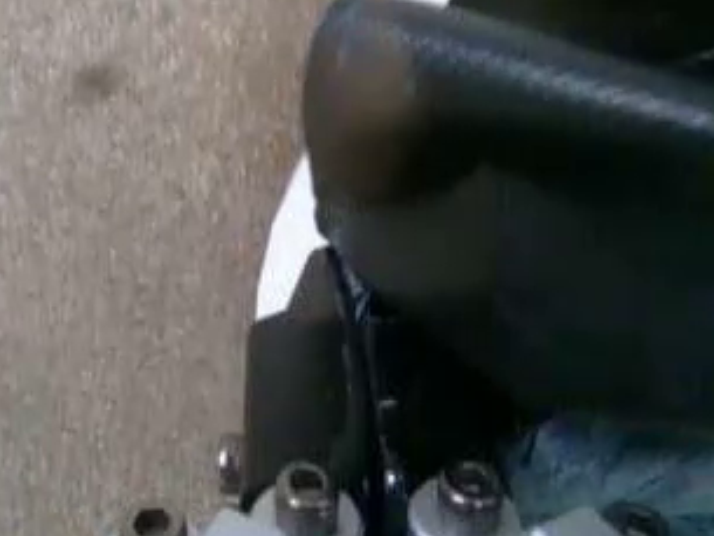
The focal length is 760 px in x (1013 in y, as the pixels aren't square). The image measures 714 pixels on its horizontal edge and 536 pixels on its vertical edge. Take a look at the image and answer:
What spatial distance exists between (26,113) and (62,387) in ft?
0.26

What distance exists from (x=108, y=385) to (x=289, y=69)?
0.13 meters

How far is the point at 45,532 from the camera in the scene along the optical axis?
0.23 m

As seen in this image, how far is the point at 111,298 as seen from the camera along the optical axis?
0.27m

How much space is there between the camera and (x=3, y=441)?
0.770ft

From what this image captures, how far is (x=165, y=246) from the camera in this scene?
0.925 ft

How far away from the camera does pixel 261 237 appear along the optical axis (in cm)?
30.2

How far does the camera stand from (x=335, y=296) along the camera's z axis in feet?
0.41

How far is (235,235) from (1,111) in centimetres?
9.4

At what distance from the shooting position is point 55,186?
268 millimetres

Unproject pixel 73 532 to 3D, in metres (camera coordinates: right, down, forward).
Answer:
(-0.092, 0.065, 0.237)

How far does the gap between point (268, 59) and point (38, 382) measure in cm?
14.3

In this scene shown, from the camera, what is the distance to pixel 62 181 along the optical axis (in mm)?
270

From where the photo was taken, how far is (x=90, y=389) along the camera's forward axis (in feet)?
0.83

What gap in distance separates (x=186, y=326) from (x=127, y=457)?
44mm

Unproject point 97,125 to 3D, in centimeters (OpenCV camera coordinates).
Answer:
(-10.0, -4.1, 28.2)

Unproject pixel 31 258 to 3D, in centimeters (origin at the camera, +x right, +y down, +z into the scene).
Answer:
(-11.5, -0.2, 25.7)
